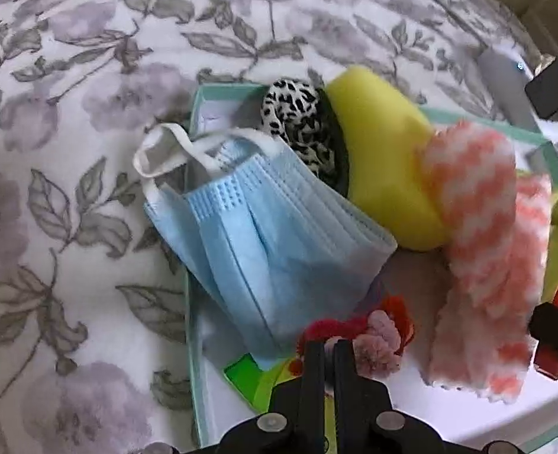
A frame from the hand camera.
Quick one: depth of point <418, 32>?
30.2 cm
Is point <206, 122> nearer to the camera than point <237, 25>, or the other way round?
Point <206, 122>
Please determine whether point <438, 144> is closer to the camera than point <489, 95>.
Yes
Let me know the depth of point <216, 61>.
24.5 cm
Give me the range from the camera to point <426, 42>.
30.2 cm
